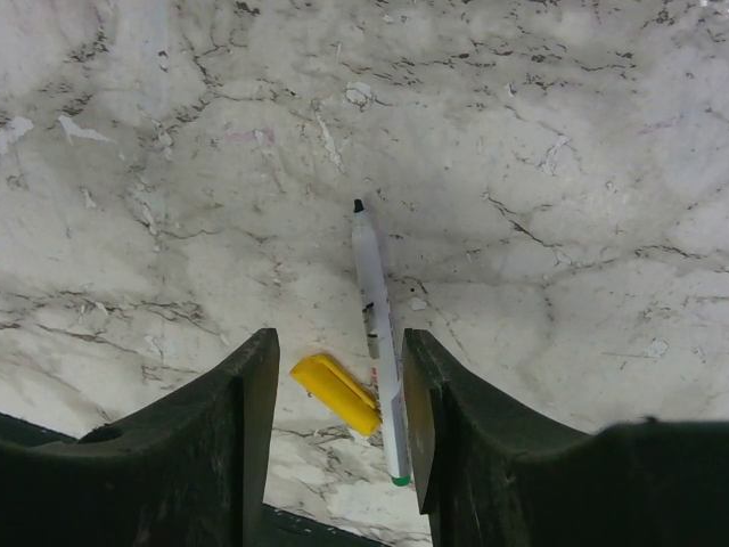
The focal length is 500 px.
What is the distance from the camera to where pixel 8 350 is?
9.20 inches

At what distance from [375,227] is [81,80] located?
0.105 meters

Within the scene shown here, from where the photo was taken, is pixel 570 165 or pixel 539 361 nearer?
pixel 570 165

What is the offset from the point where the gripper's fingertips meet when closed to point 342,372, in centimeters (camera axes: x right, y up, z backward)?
(-0.2, -2.0, -4.9)

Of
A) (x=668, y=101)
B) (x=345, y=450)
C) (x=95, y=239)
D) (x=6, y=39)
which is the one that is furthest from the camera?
(x=345, y=450)

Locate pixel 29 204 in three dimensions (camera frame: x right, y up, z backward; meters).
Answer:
(-0.128, 0.026, -0.187)

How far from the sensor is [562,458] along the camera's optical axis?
4.3 centimetres

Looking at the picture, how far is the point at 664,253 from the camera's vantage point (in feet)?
0.494

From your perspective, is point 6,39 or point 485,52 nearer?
point 485,52

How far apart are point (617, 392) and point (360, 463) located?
0.377ft

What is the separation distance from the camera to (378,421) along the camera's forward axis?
20.2cm

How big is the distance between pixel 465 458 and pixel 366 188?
0.104 metres

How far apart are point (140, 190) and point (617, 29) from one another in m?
0.155

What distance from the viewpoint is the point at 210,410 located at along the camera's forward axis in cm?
8.4

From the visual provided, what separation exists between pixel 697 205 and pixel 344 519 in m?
0.212

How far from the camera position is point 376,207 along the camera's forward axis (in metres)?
0.161

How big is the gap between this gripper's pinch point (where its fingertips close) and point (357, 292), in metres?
0.033

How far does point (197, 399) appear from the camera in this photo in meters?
0.091

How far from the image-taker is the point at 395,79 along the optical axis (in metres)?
0.140

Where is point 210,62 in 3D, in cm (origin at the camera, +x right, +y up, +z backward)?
(-4.6, 6.3, -14.7)

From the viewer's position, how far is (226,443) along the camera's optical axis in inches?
3.52

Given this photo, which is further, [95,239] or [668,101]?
[95,239]

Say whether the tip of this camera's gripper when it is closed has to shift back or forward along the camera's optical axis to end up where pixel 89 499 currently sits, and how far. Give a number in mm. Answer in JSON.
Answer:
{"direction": "back", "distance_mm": 99}

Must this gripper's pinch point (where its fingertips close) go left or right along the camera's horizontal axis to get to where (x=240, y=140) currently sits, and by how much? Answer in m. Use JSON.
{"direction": "left", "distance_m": 0.033}

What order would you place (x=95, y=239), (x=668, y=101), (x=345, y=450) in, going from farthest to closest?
(x=345, y=450), (x=95, y=239), (x=668, y=101)

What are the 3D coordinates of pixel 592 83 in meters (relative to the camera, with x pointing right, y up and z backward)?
(0.061, 0.051, -0.131)

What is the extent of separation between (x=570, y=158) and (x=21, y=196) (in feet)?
0.637
